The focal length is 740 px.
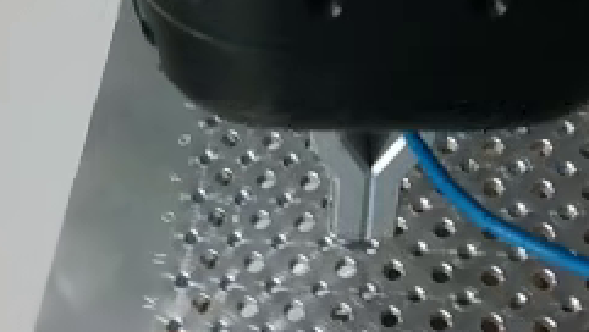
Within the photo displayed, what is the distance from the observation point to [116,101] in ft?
1.211

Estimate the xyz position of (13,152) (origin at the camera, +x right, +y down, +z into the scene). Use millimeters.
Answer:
(-138, -7, 368)

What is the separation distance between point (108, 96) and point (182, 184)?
0.215ft

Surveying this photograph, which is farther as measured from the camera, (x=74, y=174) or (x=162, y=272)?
(x=74, y=174)

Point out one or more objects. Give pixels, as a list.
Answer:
- blue cable (563,257)

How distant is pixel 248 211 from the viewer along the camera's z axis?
1.087 ft

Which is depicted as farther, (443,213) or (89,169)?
(89,169)

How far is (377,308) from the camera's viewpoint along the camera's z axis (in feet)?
0.997

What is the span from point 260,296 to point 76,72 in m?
0.159

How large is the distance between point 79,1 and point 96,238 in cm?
14.3

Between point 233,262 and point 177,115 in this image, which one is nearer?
point 233,262

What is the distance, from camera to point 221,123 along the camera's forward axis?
1.160 feet

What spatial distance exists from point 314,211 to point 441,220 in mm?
55

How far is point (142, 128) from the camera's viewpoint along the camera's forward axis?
1.180 ft

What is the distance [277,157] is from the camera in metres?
0.341

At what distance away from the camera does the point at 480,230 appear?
1.023ft

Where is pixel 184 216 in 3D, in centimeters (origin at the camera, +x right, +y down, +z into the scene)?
(-5.0, 2.3, 33.5)

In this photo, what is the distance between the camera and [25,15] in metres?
0.407
